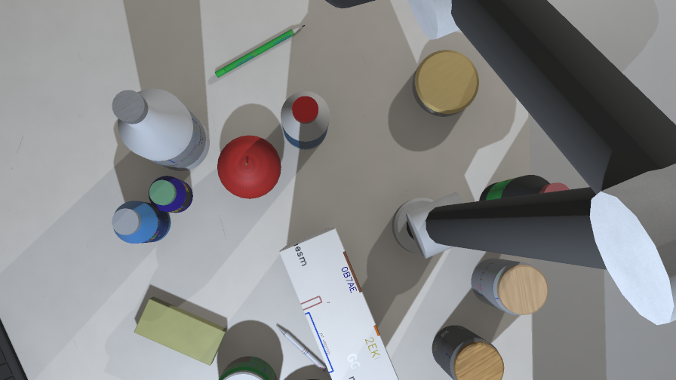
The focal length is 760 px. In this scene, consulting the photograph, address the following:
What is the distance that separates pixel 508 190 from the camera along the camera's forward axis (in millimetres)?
882

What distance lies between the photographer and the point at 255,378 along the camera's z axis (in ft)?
2.938

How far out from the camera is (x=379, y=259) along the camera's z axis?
1.011 m

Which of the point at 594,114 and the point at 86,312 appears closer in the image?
the point at 594,114

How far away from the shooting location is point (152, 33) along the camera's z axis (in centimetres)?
101.4

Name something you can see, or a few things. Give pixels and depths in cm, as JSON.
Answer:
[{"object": "bottle", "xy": [140, 222], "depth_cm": 86.8}, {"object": "block", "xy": [180, 330], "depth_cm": 96.6}, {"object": "jar", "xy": [510, 286], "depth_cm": 87.1}, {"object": "pen", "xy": [257, 51], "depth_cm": 101.0}]

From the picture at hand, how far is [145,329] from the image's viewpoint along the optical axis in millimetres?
964

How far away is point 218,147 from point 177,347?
265mm

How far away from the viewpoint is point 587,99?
328mm

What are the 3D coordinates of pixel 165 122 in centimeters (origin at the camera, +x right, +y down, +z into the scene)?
(-17.9, -7.0, 78.5)

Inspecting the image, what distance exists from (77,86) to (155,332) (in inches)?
13.44

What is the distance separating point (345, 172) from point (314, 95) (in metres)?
0.150

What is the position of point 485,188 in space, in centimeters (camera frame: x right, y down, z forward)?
(19.9, -0.3, 102.2)

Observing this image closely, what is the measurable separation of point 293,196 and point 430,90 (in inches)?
8.97

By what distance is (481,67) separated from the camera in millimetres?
1031

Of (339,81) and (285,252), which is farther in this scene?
(339,81)

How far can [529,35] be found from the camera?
364mm

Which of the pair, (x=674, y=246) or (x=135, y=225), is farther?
(x=135, y=225)
